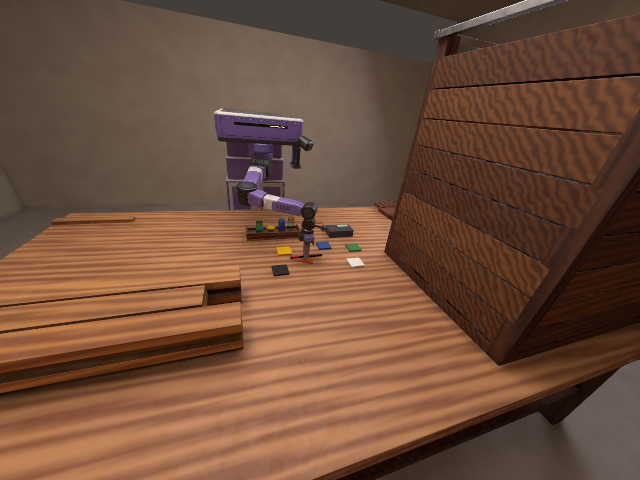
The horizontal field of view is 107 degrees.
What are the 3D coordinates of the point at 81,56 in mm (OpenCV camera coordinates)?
(-2731, -2102, 2727)

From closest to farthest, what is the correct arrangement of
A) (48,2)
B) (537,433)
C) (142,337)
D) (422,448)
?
(142,337) → (422,448) → (537,433) → (48,2)

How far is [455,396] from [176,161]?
4084mm

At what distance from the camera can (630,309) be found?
38.56 inches

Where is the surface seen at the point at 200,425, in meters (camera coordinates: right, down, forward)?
(-0.304, 0.472, 0.606)

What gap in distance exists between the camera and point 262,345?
2.709 feet

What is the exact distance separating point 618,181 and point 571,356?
73.6cm

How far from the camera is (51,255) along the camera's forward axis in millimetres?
1150

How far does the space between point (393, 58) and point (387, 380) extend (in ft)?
14.736

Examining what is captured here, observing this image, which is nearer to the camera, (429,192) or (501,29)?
(429,192)

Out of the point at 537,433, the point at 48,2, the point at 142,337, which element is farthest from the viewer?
the point at 48,2

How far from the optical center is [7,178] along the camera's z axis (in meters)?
3.033

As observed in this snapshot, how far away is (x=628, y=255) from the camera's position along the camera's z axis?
28.27 inches

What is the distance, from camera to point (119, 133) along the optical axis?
3.152m

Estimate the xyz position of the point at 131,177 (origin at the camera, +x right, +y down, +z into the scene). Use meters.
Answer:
(-2.712, -0.899, 3.426)

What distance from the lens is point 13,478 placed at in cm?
49.6

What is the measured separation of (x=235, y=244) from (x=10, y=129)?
147.60 inches

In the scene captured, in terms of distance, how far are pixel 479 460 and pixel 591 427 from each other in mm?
836

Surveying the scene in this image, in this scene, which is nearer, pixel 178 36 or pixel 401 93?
pixel 178 36

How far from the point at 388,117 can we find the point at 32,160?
5.081 meters

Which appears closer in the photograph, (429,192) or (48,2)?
(429,192)

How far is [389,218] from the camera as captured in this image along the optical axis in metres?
1.979

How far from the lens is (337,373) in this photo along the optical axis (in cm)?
76.2
